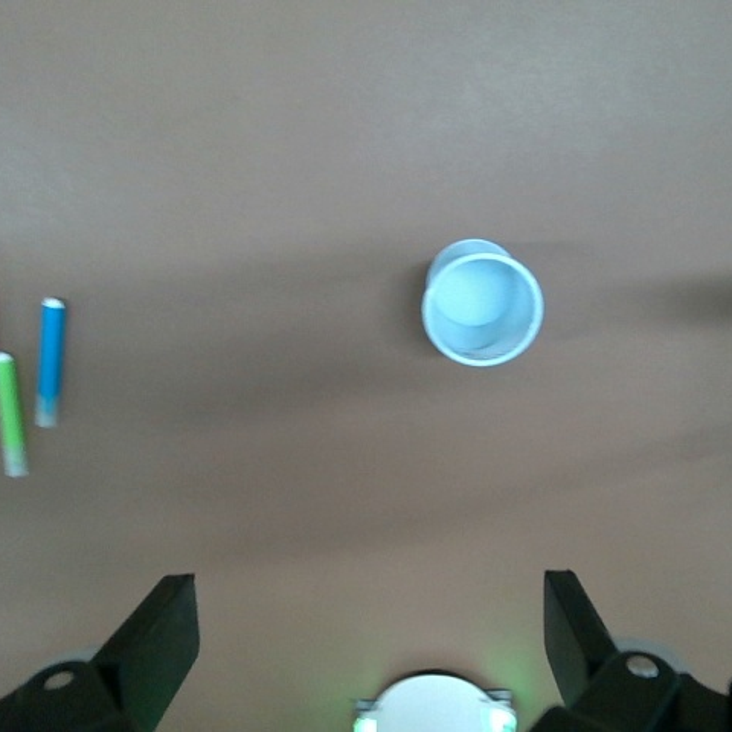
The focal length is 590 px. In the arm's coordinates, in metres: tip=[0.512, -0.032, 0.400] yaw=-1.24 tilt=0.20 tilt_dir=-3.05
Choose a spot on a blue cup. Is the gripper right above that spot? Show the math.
Blue cup: pixel (484, 298)
Going straight down, the gripper lands at: (414, 298)
Gap right in the picture ≈ 0.064 m
Gap up in the picture ≈ 0.001 m
Picture right, in the arm's axes = (cos(yaw), sin(yaw)) = (cos(-1.24), sin(-1.24)) = (0.325, -0.946)
Picture up, in the arm's axes = (-sin(yaw), cos(yaw)) = (0.946, 0.325)
Move = gap right × picture right + gap up × picture up = 0.064 × (0.325, -0.946) + 0.001 × (0.946, 0.325) = (0.022, -0.060) m
Goal = tip + move = (0.512, -0.032) + (0.022, -0.060) = (0.534, -0.092) m
Length of the move = √(0.022² + (-0.060)²) = 0.064 m
Lined up (within 0.02 m)? 0.064 ≥ 0.02, so no
